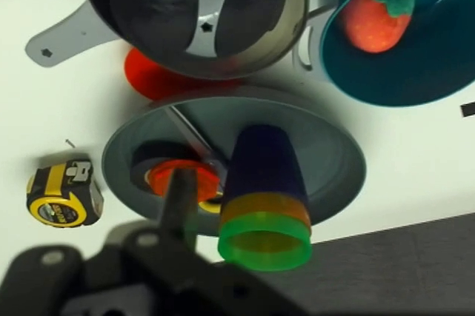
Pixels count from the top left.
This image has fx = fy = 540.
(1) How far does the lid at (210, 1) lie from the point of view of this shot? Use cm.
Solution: roughly 30.0 centimeters
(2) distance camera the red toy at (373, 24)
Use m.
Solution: roughly 0.362 meters
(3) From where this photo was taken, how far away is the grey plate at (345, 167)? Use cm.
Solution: roughly 52.1 centimeters
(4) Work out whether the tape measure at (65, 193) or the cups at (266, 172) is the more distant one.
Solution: the tape measure
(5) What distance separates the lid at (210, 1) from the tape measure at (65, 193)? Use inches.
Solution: roughly 12.7 inches
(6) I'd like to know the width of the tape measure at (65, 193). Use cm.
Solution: roughly 7.3 centimeters
